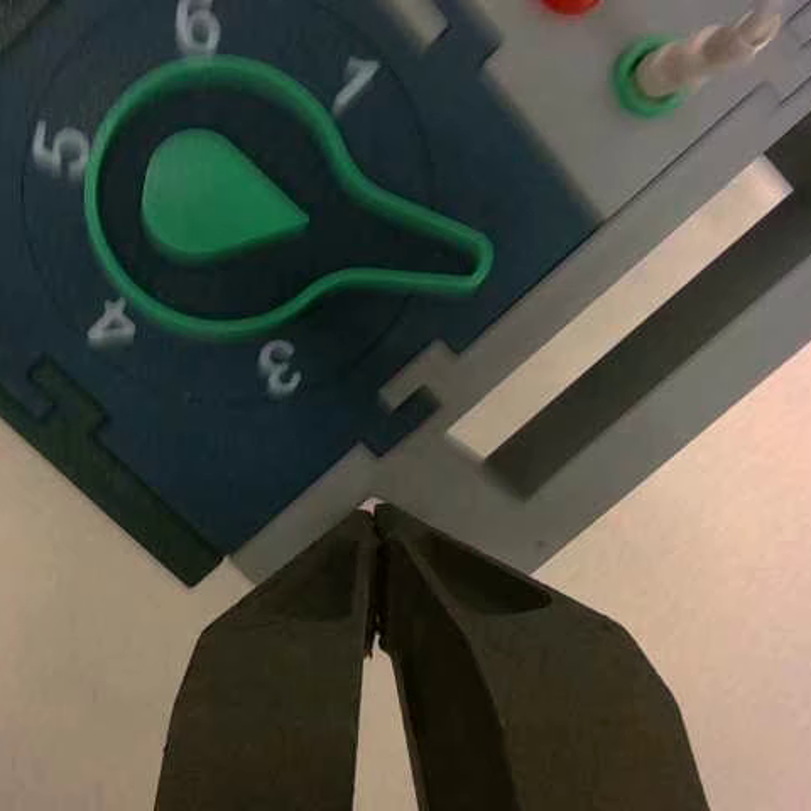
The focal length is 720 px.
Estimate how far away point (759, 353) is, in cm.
14.9
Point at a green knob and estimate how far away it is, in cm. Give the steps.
Pixel: (245, 205)
Edges: (152, 155), (250, 249)
Size in the image = sqrt((250 - 152)^2 + (249 - 155)^2) = 136 px
True size: about 2.4 cm
Depth = focal length * true size / size in the image = 720 * 2.4 / 136 = 12.7 cm
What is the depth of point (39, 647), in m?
0.246
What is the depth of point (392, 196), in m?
0.132
